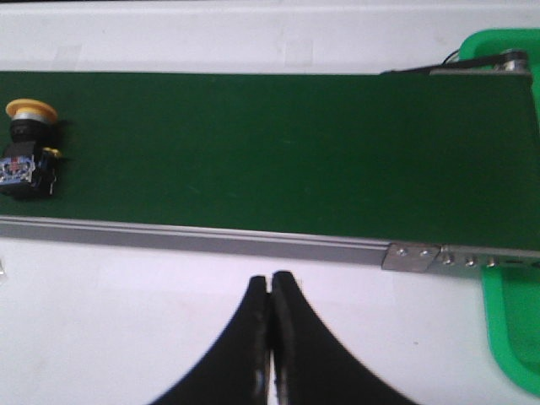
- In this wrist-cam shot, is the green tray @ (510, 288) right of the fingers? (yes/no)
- yes
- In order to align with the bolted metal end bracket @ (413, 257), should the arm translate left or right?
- right
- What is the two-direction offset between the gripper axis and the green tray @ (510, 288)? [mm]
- right: 189 mm, down: 117 mm
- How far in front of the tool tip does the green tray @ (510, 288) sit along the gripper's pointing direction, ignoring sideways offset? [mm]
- 188 mm
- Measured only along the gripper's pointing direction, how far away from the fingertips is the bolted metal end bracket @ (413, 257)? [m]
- 0.177 m
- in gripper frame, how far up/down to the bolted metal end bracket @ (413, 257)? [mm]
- down: 83 mm
